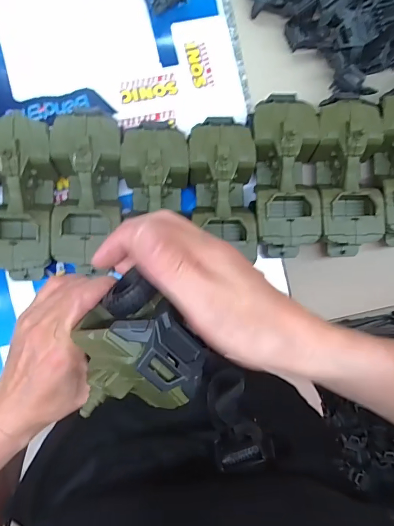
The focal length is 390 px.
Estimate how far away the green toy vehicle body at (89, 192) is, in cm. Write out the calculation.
Edges: (84, 112), (84, 274)
Physical size ~ 19.9 cm
Apparent size = 274 - 112 = 162 px
Distance from the camera = focal length * physical size / apparent size = 390 * 19.9 / 162 = 47.9 cm
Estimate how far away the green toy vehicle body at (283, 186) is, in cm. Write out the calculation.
Edges: (285, 95), (288, 257)
Physical size ~ 20.7 cm
Apparent size = sqrt((288 - 285)**2 + (257 - 95)**2) = 162 px
Distance from the camera = focal length * physical size / apparent size = 390 * 20.7 / 162 = 49.8 cm
